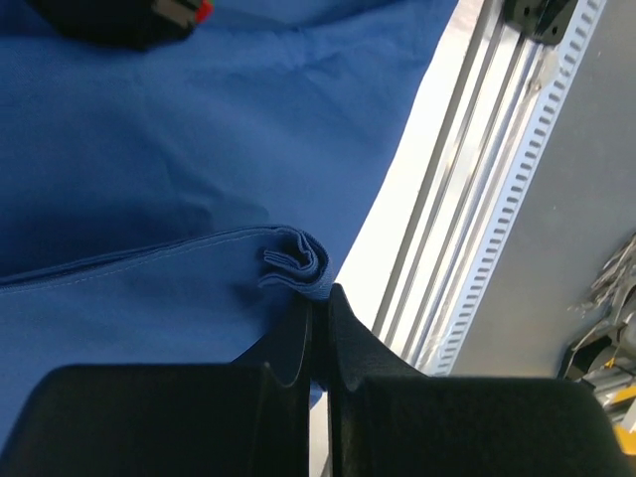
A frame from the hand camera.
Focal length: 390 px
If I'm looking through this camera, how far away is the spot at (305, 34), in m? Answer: About 0.209 m.
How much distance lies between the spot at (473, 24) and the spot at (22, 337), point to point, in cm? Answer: Best guess: 34.5 cm.
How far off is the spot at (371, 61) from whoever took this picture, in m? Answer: 0.234 m.
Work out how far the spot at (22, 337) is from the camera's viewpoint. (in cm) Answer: Its depth is about 18.8 cm.
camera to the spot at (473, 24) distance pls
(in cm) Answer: It's about 28.3 cm away.
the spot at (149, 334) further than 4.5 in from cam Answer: yes
